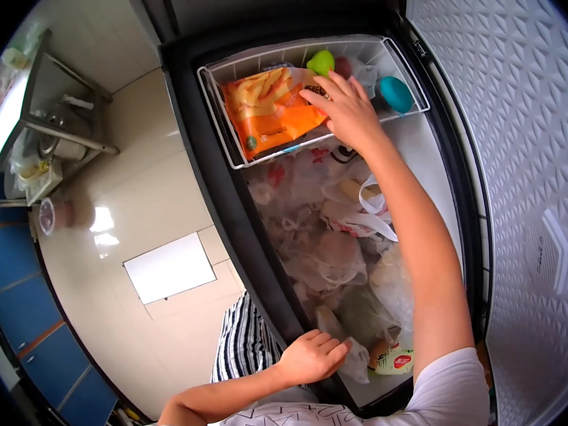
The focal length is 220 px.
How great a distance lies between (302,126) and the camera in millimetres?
352

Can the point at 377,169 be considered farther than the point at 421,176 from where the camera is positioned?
No

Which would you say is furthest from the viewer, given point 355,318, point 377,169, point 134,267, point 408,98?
point 134,267

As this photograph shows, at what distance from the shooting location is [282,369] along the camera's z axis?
28.3cm

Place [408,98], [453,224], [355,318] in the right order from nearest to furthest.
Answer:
[408,98], [453,224], [355,318]

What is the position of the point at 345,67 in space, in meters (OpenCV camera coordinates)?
(0.130, -0.320, 0.388)

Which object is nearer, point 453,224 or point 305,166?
point 453,224

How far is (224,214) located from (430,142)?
458mm

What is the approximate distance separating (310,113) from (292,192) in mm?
316

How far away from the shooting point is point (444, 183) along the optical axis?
1.331ft

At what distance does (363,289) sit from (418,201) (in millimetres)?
445

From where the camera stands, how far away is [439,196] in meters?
0.433

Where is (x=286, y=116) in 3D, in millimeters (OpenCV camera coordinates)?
(3, -167, 351)

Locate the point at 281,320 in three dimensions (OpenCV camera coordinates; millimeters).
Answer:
(-6, 169, 316)

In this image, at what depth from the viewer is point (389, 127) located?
19.28 inches

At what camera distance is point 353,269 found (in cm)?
54.3

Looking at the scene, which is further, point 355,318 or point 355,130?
point 355,318

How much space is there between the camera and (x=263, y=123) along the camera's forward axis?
0.340 meters

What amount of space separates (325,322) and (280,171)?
462 millimetres

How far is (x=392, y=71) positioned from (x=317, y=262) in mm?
534

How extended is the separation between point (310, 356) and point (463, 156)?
1.723ft

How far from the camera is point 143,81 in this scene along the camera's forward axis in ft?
2.722

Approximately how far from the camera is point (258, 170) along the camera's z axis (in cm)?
50.7
